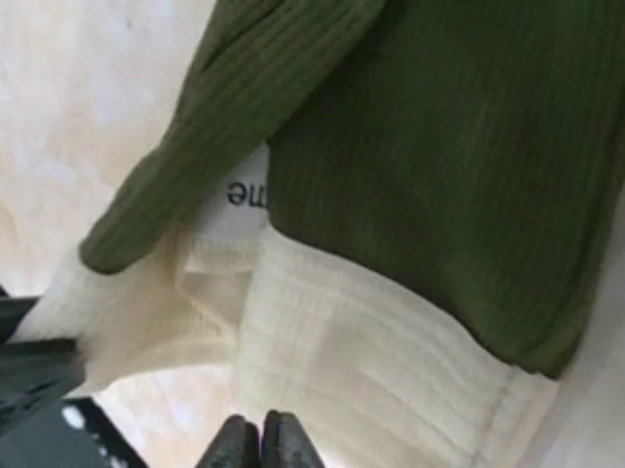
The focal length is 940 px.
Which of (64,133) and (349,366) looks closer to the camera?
(349,366)

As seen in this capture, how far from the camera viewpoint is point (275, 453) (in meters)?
0.120

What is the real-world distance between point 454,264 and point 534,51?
37mm

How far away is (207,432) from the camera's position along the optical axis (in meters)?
0.258

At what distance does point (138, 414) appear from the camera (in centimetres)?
28.2

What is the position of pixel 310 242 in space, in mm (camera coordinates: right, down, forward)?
(-1, 2, 165)

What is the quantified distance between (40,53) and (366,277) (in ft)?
0.572

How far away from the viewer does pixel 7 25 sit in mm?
310

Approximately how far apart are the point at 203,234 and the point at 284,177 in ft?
0.057

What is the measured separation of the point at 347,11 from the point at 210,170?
3.3 cm

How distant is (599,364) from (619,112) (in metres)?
0.045

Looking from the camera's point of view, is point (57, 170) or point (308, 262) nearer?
point (308, 262)

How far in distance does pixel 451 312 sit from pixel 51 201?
179 mm

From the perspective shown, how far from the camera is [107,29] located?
0.267 meters

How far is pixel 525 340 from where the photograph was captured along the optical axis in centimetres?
16.2

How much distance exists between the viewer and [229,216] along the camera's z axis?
165 mm

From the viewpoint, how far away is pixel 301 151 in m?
0.162

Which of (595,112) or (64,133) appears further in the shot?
(64,133)

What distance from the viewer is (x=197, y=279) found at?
0.170 metres

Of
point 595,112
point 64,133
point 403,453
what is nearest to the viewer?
point 595,112

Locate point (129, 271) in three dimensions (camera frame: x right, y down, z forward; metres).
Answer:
(-0.031, 0.006, 0.157)

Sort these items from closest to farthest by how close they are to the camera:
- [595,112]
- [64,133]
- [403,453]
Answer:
[595,112]
[403,453]
[64,133]

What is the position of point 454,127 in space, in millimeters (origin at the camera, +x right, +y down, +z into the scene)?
(23, -18, 160)
